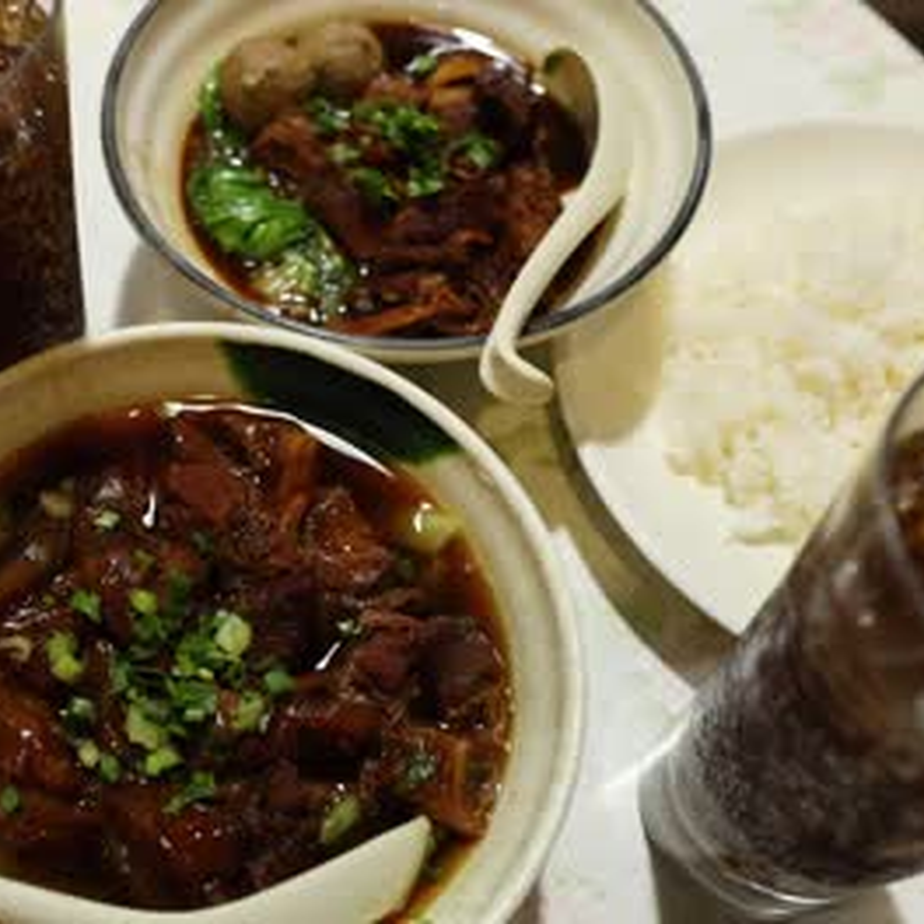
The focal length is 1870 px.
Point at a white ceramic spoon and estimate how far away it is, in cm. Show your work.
Pixel: (568, 225)
Opposite edges: (505, 400), (607, 71)
Apparent size = sqrt((607 - 505)**2 + (400 - 71)**2) = 344 px
Physical size ~ 10.5 cm
Distance = focal length * physical size / apparent size = 1870 * 10.5 / 344 = 57.1 cm
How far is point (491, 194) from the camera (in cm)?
60.6
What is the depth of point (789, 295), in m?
0.593
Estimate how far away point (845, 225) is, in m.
0.598
